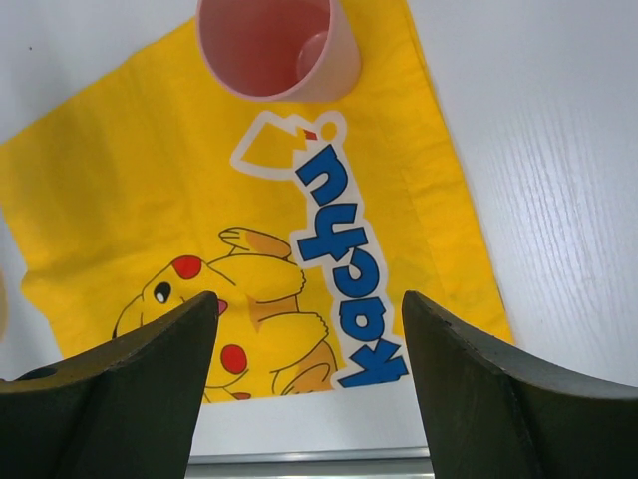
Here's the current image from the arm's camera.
<question>If the robot shifts sideways to the camera's right, does it go away from or toward the cloth @ (162, 189)?</question>
<answer>Away from</answer>
<question>After flipping this image so top swaps with bottom, is the cloth @ (162, 189) on the left or right?</question>
<answer>Left</answer>
